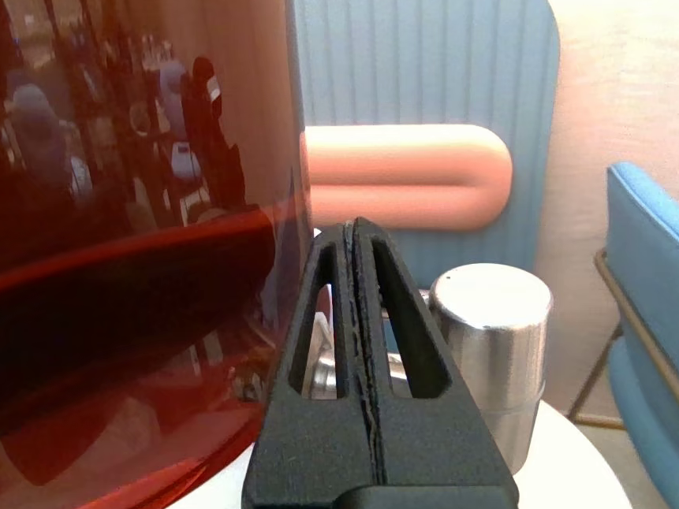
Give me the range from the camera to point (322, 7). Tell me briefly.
It's about 36.7 inches away.
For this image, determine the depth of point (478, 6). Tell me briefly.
35.1 inches.
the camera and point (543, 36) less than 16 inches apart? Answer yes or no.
No
